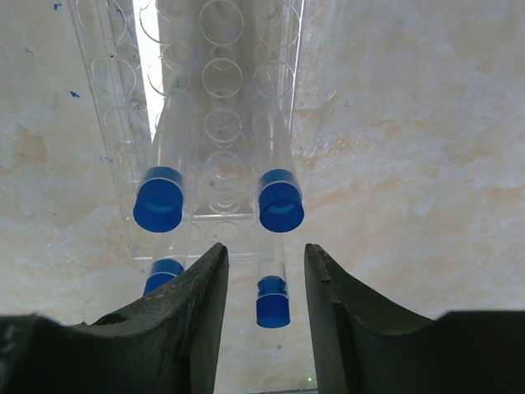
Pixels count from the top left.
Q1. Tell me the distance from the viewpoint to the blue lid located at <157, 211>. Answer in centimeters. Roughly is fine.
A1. Close to 10 centimeters.

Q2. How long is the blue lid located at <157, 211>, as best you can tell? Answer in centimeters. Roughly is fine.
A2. Looks like 2 centimeters.

